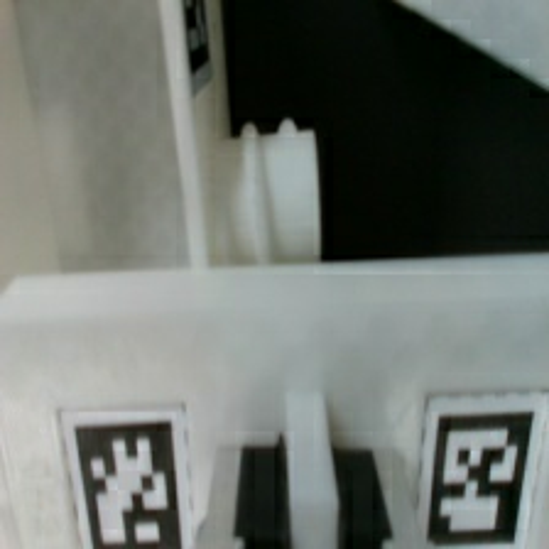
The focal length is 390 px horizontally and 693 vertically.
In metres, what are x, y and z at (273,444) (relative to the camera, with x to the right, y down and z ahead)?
(-0.001, 0.018, 0.072)

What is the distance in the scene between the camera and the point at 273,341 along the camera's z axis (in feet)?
0.221

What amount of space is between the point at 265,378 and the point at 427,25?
0.270 feet

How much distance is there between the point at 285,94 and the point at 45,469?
0.272ft

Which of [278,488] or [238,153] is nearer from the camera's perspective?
[278,488]

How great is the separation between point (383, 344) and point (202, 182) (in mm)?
41

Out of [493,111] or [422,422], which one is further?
[493,111]

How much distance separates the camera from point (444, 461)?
72 mm

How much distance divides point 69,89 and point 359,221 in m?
0.094

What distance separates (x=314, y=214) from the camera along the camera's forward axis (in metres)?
0.087

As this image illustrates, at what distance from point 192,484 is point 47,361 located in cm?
2.8

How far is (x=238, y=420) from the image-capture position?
7.1 centimetres

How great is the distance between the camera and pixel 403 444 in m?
0.072

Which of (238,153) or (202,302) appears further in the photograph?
(238,153)

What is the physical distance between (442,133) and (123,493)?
0.104 meters

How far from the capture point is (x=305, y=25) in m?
0.115

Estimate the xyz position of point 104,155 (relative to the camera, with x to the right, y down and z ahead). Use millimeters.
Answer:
(-56, -21, 125)

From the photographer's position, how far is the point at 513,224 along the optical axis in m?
0.125

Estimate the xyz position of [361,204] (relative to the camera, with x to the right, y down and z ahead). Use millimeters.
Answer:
(27, -12, 125)

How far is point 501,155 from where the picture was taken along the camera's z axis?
12.1cm

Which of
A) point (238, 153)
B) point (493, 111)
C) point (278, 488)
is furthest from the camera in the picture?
point (493, 111)

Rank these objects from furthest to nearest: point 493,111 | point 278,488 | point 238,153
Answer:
point 493,111 → point 238,153 → point 278,488

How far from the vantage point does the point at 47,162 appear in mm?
125
